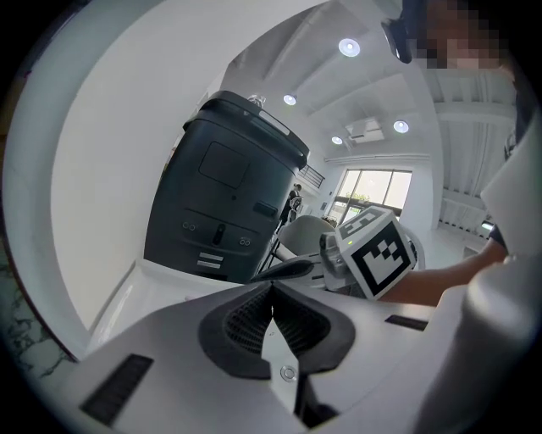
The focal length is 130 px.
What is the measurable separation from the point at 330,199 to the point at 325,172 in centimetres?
156.8

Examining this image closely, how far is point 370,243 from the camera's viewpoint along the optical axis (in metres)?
0.090

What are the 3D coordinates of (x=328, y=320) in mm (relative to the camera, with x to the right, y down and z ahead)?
(28, 51, 50)

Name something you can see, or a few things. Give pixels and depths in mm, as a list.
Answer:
- dark grey machine [223, 194]: 441 mm

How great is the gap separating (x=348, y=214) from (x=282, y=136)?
5.929 meters

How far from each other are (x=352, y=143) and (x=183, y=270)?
6.956 metres

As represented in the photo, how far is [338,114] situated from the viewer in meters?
4.038

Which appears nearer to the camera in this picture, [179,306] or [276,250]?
[179,306]

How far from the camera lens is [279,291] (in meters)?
0.092

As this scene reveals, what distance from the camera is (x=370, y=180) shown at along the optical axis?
467.9 cm

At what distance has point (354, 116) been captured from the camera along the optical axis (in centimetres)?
372.6

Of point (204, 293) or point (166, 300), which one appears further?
point (204, 293)

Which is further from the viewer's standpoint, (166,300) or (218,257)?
(218,257)

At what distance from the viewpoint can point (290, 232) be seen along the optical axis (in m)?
0.853

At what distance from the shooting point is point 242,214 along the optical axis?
49.6 cm

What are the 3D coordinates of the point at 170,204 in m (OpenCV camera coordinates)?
(-0.351, -0.046, 0.377)

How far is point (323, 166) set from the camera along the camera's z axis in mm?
6172

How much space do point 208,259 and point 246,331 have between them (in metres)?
0.487
